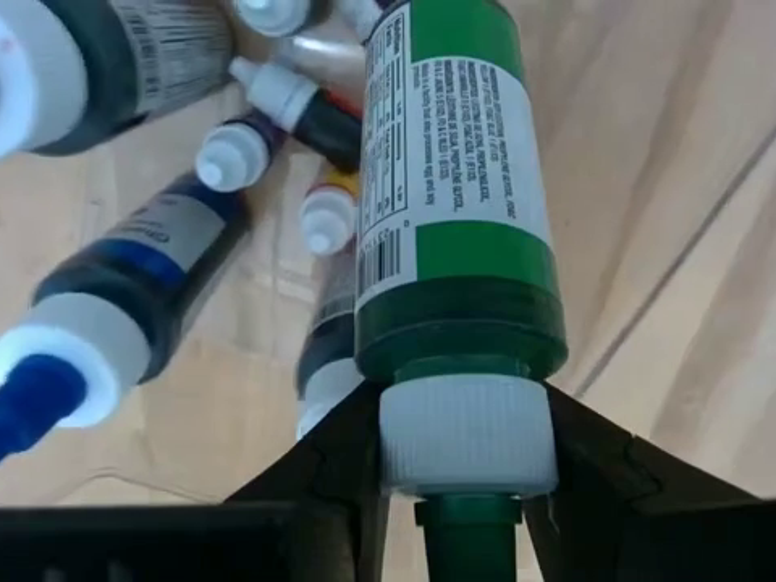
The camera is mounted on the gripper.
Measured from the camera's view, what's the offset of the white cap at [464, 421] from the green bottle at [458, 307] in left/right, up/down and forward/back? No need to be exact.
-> Right by 1 millimetre; down by 16 millimetres; back by 3 millimetres
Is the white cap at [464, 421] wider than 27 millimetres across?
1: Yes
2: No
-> 2
